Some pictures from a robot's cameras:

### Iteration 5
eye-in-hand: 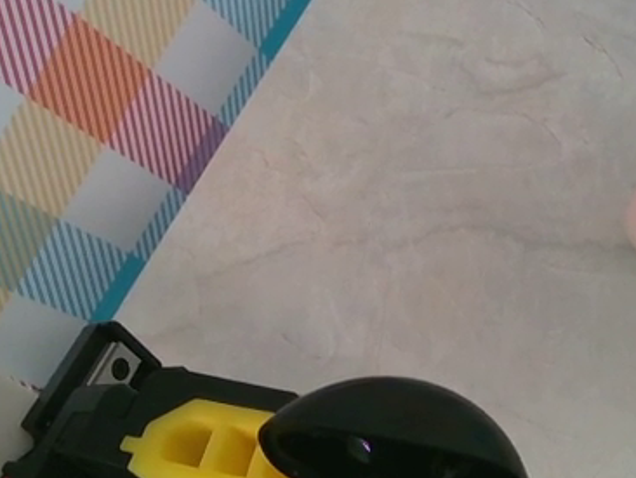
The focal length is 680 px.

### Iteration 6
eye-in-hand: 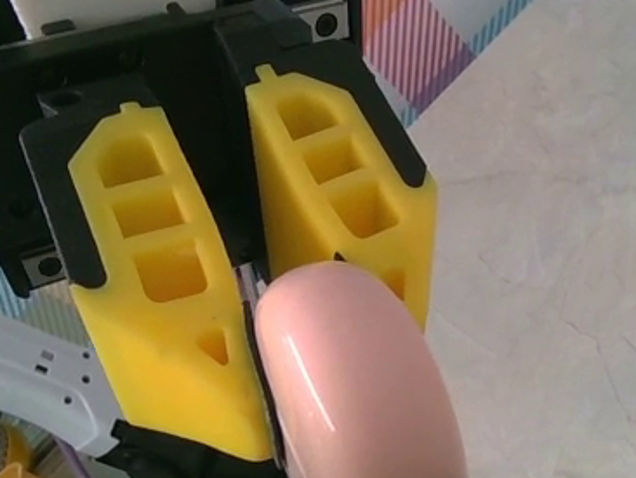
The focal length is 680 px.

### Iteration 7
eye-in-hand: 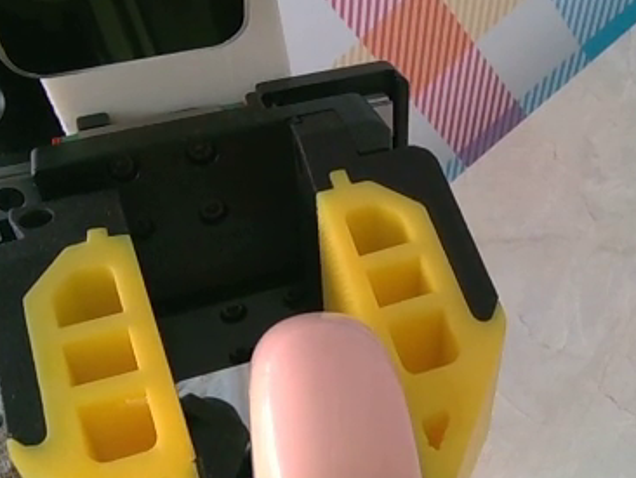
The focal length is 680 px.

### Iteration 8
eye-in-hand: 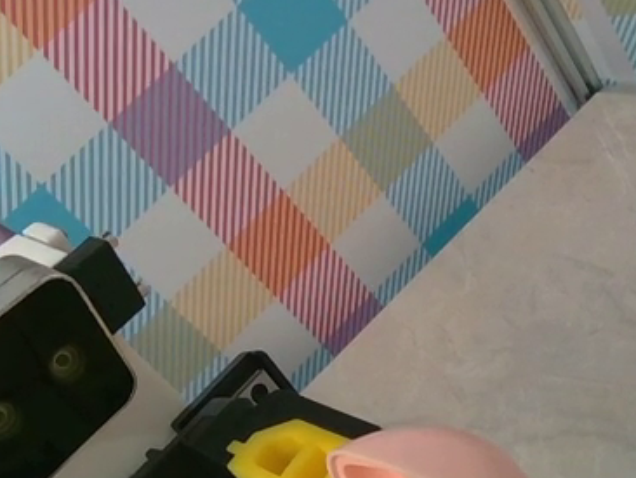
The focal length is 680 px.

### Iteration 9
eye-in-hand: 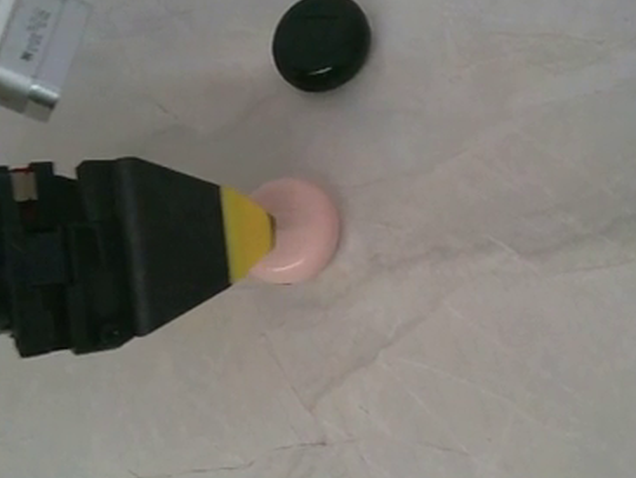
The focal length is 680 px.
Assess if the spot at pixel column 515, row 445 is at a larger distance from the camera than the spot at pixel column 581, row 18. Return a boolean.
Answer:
false
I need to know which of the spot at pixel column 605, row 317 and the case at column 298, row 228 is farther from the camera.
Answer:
case at column 298, row 228
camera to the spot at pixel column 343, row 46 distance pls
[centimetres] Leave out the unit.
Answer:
32.3
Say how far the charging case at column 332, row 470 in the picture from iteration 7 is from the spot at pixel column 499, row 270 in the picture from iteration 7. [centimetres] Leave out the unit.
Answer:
53.2
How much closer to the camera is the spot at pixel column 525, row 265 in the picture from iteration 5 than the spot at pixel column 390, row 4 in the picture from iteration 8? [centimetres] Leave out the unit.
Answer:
35.6
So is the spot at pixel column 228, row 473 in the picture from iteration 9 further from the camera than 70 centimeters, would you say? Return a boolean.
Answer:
false
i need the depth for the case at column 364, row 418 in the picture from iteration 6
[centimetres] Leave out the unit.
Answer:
8.5
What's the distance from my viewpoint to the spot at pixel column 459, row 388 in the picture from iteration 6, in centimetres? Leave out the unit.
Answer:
46.9
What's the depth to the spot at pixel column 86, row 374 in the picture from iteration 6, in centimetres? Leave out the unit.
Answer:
46.8
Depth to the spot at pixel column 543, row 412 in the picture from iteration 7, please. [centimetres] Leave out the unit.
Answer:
45.7
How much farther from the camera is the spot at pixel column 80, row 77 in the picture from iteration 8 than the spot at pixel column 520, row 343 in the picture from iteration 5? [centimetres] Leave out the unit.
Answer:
27.3
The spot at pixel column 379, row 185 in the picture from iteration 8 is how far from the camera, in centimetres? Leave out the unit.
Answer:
80.7
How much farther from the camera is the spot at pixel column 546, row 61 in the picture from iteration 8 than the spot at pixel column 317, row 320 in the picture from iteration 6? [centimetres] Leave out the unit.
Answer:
76.5
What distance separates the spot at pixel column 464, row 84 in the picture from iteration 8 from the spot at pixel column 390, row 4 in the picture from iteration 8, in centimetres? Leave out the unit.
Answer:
13.4
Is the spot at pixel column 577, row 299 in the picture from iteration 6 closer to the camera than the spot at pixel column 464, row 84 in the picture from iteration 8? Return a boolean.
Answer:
true
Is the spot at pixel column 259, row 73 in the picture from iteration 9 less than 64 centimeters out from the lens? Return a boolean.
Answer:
true
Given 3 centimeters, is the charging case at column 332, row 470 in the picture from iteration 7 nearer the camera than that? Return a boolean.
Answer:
false
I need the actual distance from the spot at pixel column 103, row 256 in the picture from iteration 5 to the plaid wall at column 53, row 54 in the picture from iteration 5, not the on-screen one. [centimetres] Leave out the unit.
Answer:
20.8
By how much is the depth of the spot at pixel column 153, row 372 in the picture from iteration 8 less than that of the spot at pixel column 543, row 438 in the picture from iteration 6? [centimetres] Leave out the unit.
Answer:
21.0
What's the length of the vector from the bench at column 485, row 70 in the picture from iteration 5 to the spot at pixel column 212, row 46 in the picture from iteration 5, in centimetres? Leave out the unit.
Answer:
33.2
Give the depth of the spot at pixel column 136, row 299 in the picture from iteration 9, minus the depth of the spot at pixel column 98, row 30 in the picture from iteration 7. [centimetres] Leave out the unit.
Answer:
12.9
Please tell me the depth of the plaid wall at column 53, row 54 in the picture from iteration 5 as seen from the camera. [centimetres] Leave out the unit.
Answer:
64.0
